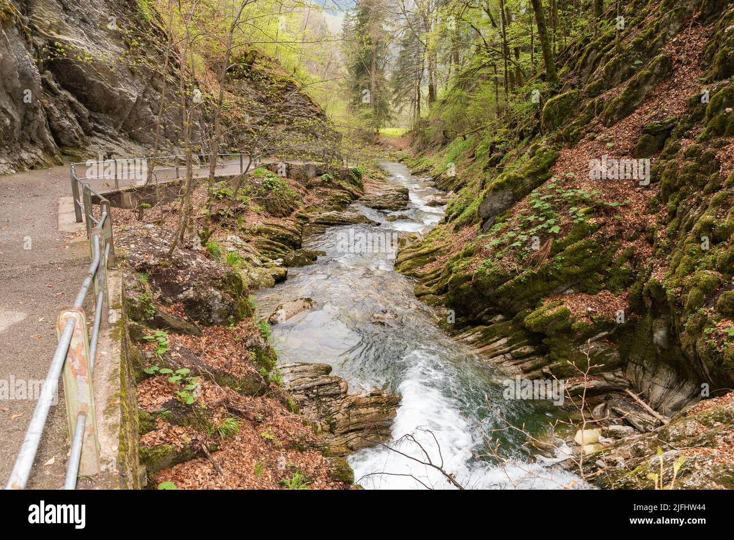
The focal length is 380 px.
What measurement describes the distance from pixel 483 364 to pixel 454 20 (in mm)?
15307

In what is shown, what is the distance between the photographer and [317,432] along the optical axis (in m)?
7.11

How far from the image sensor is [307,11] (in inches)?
318

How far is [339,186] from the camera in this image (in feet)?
86.7

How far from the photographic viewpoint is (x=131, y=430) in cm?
367

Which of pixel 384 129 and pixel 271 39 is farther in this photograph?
pixel 384 129

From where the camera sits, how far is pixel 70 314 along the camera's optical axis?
7.93 feet

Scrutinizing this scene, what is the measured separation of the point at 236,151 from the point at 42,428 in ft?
74.7

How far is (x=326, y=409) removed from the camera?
7918 millimetres

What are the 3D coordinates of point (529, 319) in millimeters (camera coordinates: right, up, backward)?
(3986, -1209, -9398)

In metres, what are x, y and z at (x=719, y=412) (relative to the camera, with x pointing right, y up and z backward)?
(4.93, -1.98, -5.37)

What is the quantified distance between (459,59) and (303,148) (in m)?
27.8

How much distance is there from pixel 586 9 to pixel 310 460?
21.7m

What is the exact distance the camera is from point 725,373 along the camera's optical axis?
5949 mm

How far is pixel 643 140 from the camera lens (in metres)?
9.79

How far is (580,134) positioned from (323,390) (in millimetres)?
10901

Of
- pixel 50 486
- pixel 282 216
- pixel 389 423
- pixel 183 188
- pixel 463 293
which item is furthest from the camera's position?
pixel 282 216

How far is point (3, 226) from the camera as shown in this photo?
8.59m

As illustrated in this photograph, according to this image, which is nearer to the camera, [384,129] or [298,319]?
[298,319]

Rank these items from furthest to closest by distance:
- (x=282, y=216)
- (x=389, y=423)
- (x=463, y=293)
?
(x=282, y=216) → (x=463, y=293) → (x=389, y=423)

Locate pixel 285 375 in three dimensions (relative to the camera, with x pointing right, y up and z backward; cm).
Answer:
(-183, -236, -860)

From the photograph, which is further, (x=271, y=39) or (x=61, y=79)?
(x=61, y=79)

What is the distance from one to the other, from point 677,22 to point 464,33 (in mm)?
14660
